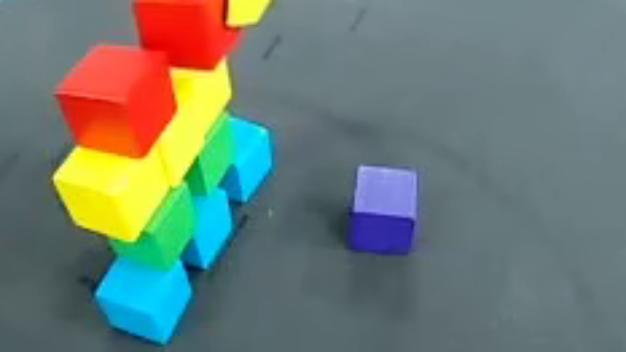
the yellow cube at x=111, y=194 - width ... 4.1 centimeters
